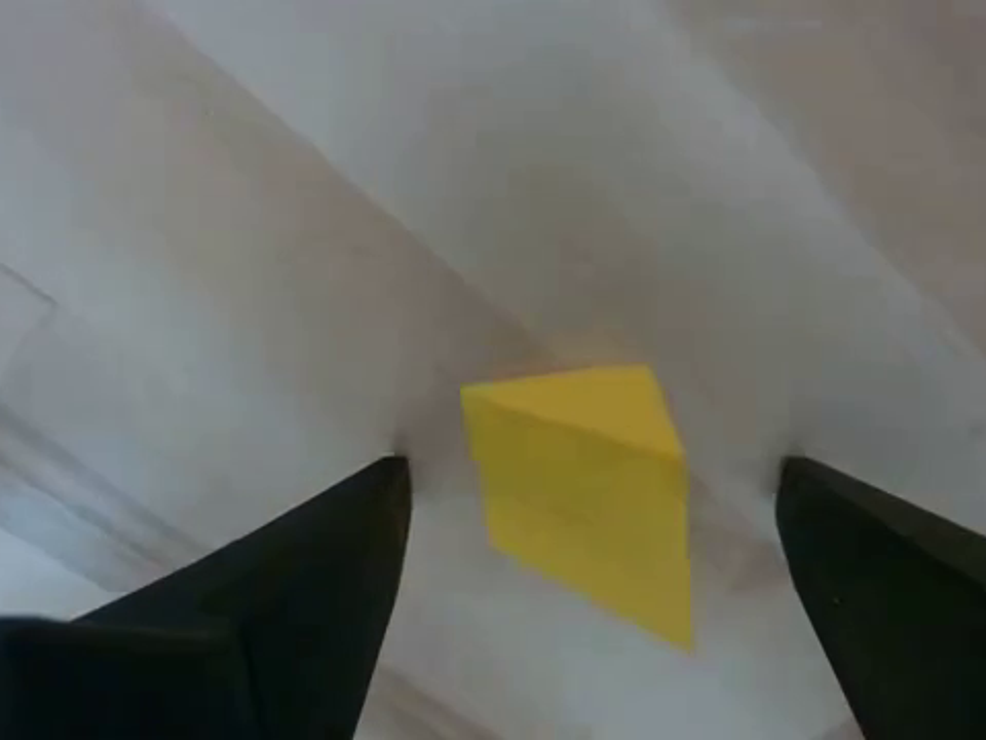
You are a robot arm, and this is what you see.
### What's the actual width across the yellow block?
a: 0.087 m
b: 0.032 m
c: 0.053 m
b

